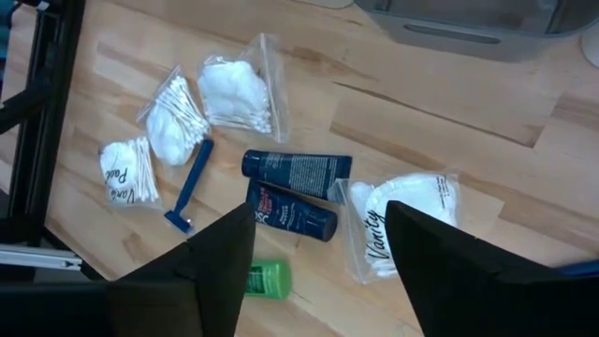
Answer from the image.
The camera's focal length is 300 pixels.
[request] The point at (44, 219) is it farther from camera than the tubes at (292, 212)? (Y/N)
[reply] Y
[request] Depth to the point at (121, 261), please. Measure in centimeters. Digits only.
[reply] 42.5
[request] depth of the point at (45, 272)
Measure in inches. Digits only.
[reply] 19.7
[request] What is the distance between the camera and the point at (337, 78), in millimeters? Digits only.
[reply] 284
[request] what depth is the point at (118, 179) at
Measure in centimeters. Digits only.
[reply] 37.4
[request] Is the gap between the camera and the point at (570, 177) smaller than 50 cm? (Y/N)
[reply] Y
